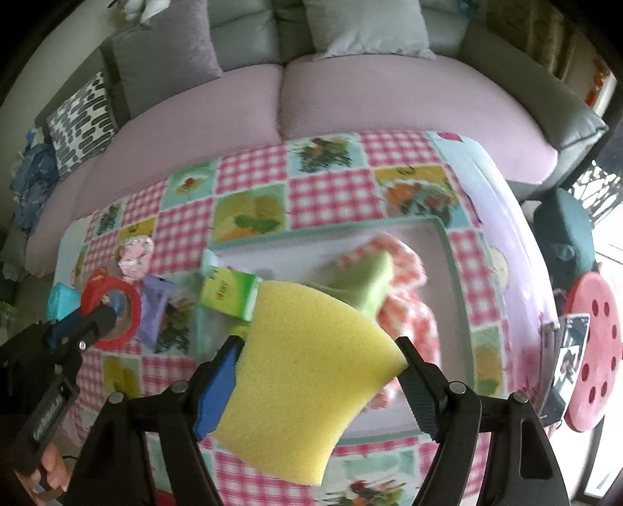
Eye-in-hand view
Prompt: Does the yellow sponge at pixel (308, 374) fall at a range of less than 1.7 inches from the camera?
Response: No.

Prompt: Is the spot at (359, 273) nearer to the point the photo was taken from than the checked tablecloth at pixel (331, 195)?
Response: Yes.

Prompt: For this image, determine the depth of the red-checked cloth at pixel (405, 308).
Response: Around 8.5 inches.

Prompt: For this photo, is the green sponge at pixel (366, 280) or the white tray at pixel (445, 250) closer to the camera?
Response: The green sponge.

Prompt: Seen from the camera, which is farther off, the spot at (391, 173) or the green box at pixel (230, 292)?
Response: The spot at (391, 173).

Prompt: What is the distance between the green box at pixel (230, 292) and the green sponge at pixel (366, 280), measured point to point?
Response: Around 5.4 inches.

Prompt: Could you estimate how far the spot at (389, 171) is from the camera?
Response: Around 12.5 inches.

